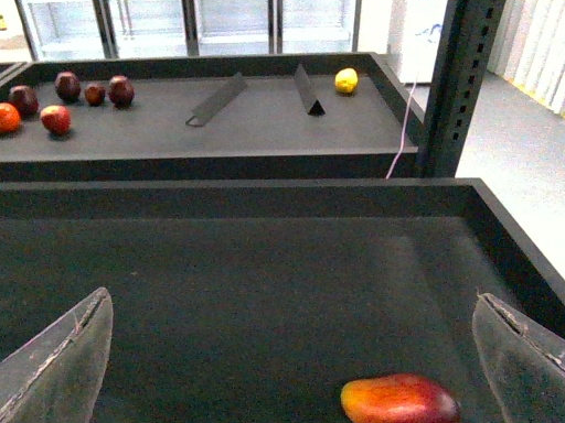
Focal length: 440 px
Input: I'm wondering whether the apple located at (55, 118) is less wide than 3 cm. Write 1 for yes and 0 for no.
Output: 0
